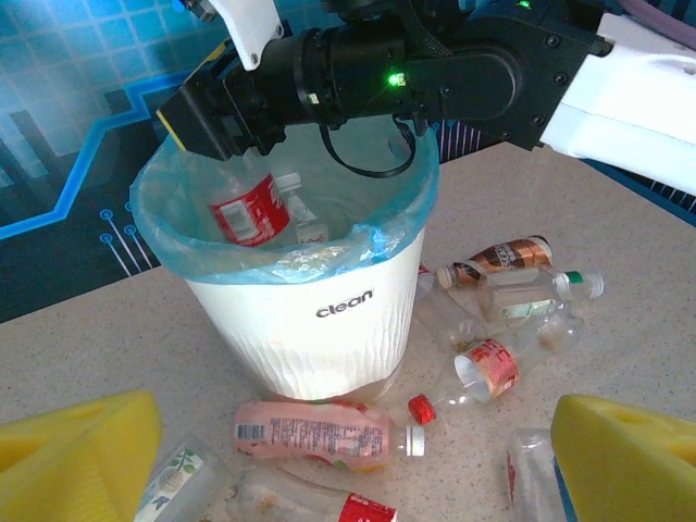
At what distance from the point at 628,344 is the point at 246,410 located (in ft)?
1.603

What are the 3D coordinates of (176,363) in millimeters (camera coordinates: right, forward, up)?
(-238, 585, -143)

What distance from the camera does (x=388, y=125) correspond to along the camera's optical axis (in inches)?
17.12

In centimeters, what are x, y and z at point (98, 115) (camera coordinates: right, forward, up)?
(-32.8, 55.1, 19.0)

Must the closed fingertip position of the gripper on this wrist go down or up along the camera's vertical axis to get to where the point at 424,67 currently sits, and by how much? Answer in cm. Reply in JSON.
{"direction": "up", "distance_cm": 13.5}

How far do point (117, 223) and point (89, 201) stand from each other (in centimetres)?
5.3

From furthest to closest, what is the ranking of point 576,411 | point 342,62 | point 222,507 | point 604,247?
point 604,247 → point 222,507 → point 342,62 → point 576,411

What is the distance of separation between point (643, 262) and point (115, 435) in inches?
29.71

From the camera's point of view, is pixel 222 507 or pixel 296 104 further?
pixel 222 507

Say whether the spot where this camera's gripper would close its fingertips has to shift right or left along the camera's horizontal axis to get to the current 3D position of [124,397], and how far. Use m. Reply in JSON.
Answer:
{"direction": "left", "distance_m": 0.046}

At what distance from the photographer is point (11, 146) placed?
1.734 feet

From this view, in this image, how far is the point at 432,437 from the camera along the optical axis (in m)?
0.487

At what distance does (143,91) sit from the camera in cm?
55.7

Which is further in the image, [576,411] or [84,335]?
[84,335]

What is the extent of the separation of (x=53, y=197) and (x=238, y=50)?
0.477 m

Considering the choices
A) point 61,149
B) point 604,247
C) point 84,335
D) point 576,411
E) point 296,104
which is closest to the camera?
point 576,411

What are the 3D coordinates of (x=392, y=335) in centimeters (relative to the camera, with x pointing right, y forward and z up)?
(4.5, 43.6, -7.7)

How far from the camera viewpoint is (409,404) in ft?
1.578

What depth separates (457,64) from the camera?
0.695 ft

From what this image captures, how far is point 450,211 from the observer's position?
76.5 centimetres

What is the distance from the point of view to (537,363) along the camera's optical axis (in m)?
0.517

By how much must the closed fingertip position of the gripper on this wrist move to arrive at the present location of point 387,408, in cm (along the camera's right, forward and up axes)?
(4.7, 42.3, -14.6)

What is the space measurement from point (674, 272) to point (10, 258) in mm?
982

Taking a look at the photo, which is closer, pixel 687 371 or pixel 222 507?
pixel 222 507

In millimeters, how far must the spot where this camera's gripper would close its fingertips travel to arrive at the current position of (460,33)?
197

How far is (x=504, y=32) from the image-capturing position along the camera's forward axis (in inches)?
7.88

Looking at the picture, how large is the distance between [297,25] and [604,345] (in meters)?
0.603
